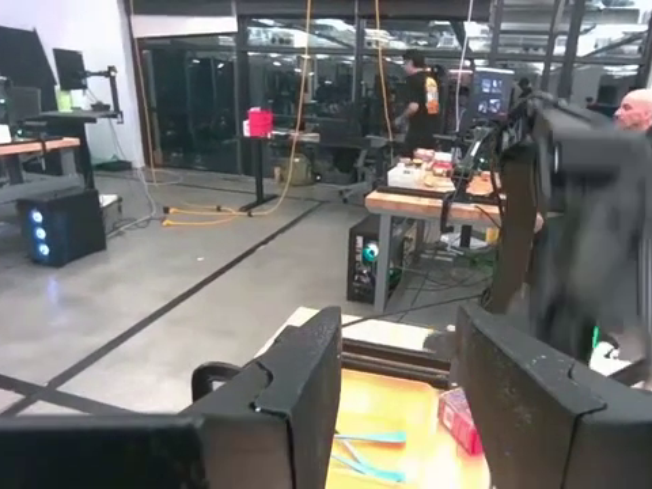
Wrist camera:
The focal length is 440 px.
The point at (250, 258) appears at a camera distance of 3.61m.
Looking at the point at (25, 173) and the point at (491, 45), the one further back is the point at (491, 45).
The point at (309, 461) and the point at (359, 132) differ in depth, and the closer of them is the point at (309, 461).
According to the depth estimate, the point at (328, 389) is 0.08m from the camera.
